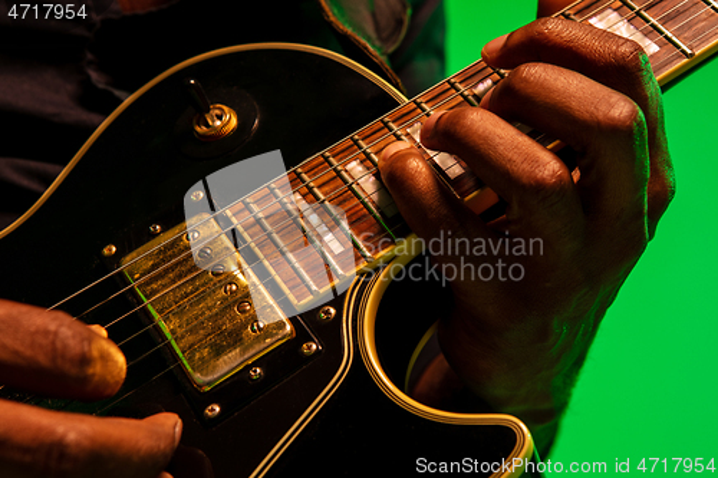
Of the spot at <170, 378> and the spot at <608, 408>, which lies nearer to the camera?
spot at <170, 378>
I need to know if the guitar string seen at <267, 185> is closer than 5 inches to the camera. Write 1 for yes and 0 for no.
0
Distance of the spot at <293, 148> from the lens? (in inches)
9.6
How far back from the lens is the spot at <556, 190>? (in inches)
6.8
distance from the spot at <556, 190> to the guitar string seen at <267, 185>? (in inches)
4.5
